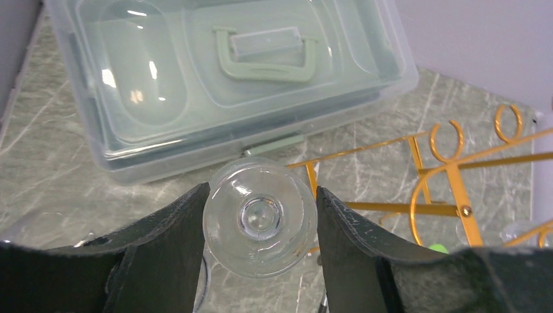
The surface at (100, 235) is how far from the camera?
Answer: 43 centimetres
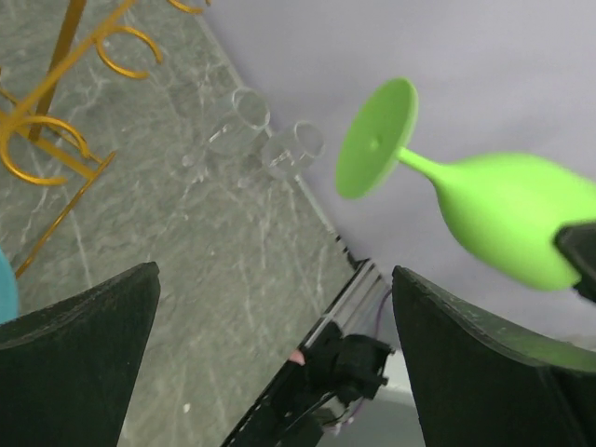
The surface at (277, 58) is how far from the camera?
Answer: 75 centimetres
